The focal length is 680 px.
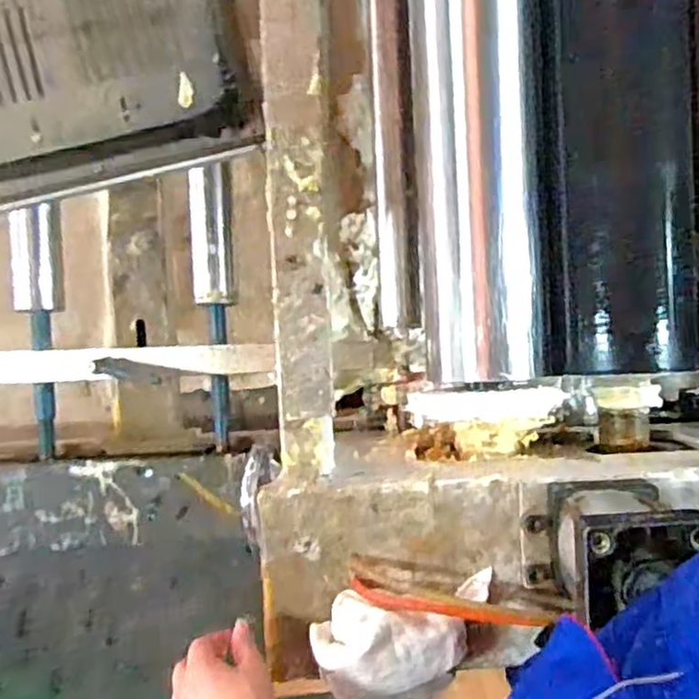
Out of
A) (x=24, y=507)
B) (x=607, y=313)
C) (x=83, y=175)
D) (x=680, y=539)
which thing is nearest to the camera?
(x=680, y=539)

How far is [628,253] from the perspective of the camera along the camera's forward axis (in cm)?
77.6

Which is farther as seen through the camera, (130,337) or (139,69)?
(130,337)

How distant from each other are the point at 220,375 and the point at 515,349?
1.484 ft

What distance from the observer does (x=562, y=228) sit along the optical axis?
2.668ft

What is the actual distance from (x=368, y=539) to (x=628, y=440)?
1.250 feet

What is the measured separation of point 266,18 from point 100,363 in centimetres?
52.9

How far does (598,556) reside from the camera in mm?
437

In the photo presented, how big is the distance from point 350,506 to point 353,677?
14.2 centimetres

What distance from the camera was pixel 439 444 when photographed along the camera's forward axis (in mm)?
881

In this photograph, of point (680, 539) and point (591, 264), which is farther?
point (591, 264)

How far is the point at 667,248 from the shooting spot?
30.53 inches

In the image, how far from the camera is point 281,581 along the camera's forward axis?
0.632 metres

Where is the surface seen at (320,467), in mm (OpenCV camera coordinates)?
(-23, 116, 680)

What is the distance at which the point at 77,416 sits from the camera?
1690mm

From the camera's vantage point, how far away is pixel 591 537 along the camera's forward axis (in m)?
0.439

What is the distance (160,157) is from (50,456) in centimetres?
56.9

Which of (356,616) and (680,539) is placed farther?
(356,616)

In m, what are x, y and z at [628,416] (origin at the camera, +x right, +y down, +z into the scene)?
(0.353, 0.084, 0.808)

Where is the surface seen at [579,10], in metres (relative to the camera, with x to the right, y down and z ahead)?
(0.285, -0.416, 0.809)

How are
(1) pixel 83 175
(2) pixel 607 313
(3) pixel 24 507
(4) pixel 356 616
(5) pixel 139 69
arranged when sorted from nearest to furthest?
(4) pixel 356 616
(5) pixel 139 69
(1) pixel 83 175
(2) pixel 607 313
(3) pixel 24 507

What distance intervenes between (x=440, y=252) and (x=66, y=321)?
120.2 cm

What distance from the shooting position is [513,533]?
1.995 ft
